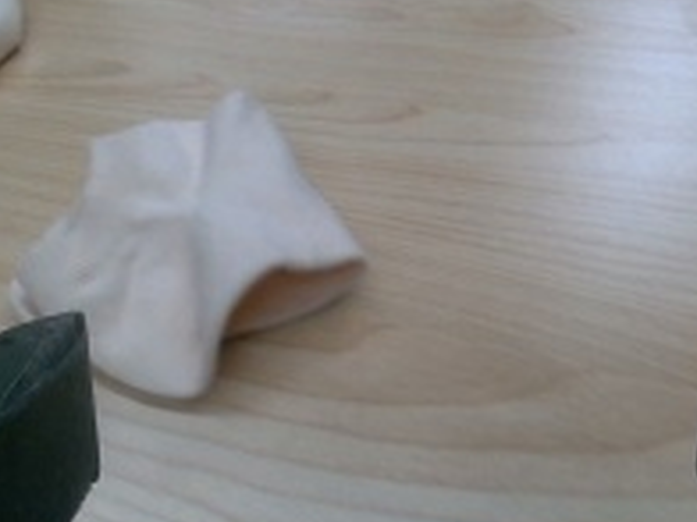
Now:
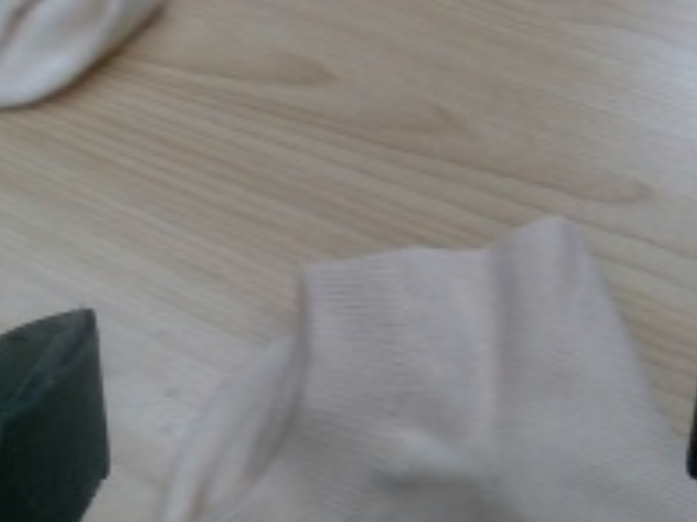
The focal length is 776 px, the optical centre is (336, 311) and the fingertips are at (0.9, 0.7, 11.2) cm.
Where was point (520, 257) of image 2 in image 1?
[217, 118]
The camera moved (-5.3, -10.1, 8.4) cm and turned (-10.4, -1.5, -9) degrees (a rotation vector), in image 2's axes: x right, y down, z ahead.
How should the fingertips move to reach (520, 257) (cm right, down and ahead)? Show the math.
Match in image 1: (217, 118)
Lens distortion: small
With the camera's turn undone = (217, 118) rotated by (10.4, 1.5, 9) degrees = (276, -55)
Parallax in y = -55 - 257 = -312 px
Pixels from centre = -55 - 311 = -366 px
Depth = (focal length * move down - pixels from centre * move ahead) / parallax = (776 * (-10.1) - (-366) * 8.4) / (-312) = (-7837.6 - (-3074.4)) / (-312) = -4763.2 / (-312) = 15.3 cm
Right of the camera = (x - centre x) * depth / focal length = (520 - 336) * 15.3 / 776 = 3.6 cm
Down from the camera = (y - centre y) * depth / focal length = (257 - 311) * 15.3 / 776 = -1.1 cm
From the fingertips = (right, down, depth) - fingertips = (3.6, -1.1, 15.3) - (0.9, 0.7, 11.2) = (2.7, -1.8, 4.1) cm
Between the fingers? no
